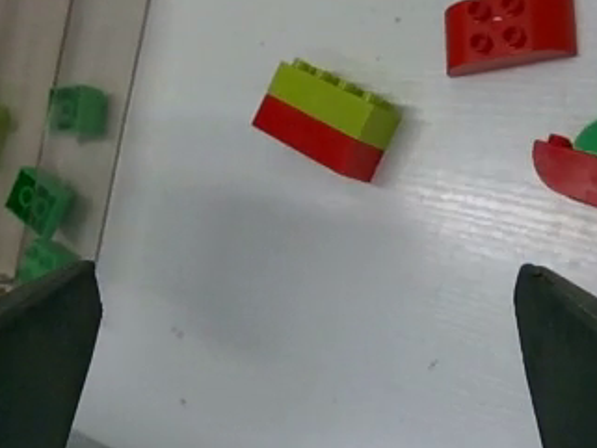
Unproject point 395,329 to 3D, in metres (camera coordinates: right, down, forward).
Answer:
(0.049, 0.053, 0.368)

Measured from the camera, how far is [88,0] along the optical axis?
17.77 inches

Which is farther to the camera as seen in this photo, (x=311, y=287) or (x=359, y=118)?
(x=311, y=287)

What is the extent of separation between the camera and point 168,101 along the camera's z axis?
1.535 feet

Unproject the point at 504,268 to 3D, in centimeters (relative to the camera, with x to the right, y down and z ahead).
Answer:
(9.7, 2.1, 33.9)

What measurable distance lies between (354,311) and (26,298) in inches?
10.68

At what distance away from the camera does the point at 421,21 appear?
37.4 cm

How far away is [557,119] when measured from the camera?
0.33m

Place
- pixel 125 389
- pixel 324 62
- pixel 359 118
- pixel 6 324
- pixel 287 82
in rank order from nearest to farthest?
pixel 6 324 < pixel 359 118 < pixel 287 82 < pixel 324 62 < pixel 125 389

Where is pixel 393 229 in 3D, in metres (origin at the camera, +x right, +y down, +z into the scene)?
(0.049, 0.003, 0.373)

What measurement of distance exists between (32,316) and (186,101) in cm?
35.1

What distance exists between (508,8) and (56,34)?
340mm

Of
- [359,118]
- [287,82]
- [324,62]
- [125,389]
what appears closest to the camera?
[359,118]

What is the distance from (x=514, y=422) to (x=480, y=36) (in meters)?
0.18

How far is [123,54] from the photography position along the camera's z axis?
47.9 cm

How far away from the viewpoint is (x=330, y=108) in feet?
1.19

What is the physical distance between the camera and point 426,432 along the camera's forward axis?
13.97 inches

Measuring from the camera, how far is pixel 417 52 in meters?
0.37

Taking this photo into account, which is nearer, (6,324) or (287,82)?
(6,324)

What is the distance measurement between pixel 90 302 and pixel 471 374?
23.7 centimetres

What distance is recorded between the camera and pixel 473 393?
343 mm

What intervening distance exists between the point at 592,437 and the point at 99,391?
416 millimetres

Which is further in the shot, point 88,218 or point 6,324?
point 88,218
